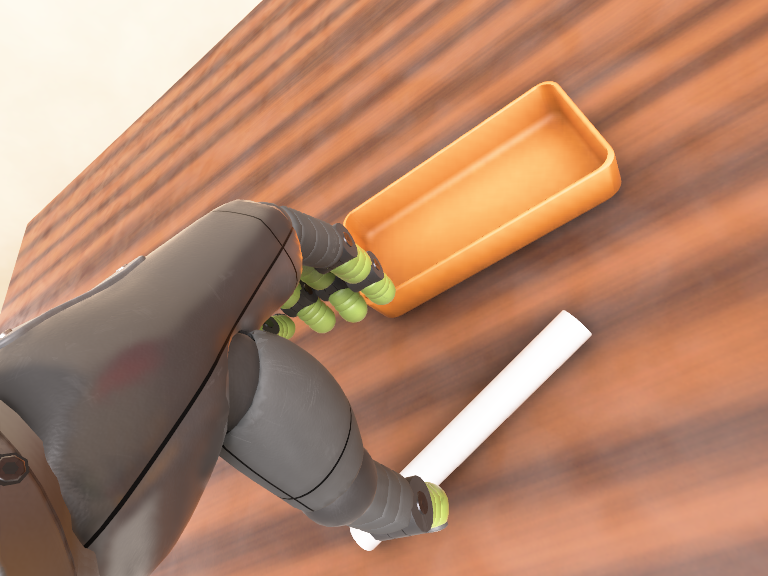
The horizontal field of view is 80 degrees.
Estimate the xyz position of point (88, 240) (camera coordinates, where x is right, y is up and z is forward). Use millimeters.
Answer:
(-422, 68, 655)

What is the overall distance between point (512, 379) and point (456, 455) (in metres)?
0.048

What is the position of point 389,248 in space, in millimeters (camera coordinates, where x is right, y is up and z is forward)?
(4, 28, 325)

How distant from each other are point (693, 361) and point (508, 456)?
0.313 feet

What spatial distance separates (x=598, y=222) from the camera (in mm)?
254

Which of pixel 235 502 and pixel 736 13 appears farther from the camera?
pixel 235 502

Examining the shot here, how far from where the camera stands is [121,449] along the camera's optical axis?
6.8 cm

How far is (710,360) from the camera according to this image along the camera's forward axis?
0.660ft

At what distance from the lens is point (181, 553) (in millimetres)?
325

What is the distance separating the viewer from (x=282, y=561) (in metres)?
0.278

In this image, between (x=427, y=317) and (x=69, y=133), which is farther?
(x=69, y=133)

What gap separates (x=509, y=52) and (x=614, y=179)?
161 millimetres

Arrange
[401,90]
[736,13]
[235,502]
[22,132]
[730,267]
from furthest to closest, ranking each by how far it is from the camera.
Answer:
[22,132], [401,90], [235,502], [736,13], [730,267]

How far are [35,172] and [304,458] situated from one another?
151.8 centimetres

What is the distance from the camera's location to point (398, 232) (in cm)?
32.6

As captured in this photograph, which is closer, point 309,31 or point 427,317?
point 427,317

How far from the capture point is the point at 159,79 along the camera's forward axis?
1133 millimetres

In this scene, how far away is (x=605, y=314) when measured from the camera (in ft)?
0.763

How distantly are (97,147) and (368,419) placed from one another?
1.300 metres

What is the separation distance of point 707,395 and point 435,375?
0.432ft

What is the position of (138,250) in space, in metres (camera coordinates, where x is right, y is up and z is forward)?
(-0.297, 0.045, 0.554)

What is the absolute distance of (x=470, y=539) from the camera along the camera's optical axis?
226 mm

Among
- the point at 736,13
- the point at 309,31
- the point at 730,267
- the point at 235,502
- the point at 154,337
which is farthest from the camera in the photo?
the point at 309,31
